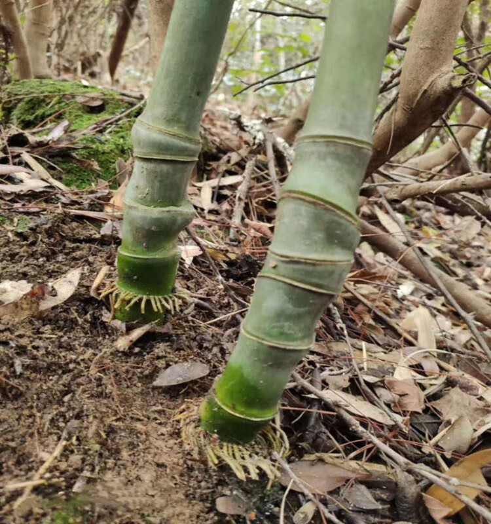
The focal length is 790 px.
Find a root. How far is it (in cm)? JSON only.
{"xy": [230, 451], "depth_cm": 51.7}
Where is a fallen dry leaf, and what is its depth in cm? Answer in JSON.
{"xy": [319, 476], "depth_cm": 52.8}
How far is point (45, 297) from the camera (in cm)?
59.8
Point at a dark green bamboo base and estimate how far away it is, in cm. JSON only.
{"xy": [228, 423], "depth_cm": 50.6}
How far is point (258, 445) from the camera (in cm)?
53.0
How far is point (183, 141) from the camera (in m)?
0.543
